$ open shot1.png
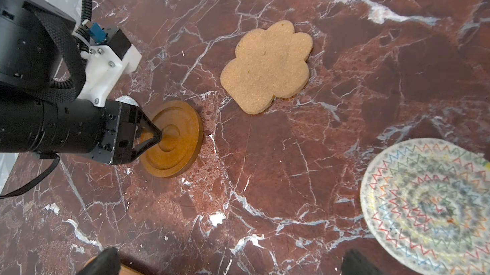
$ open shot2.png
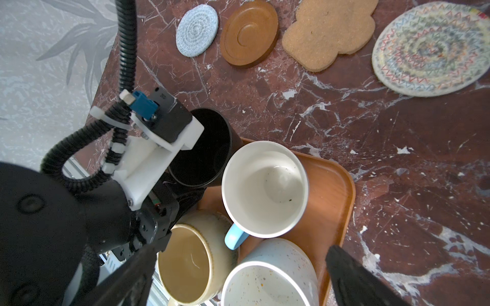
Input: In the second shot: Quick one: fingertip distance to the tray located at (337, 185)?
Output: about 18.5 cm
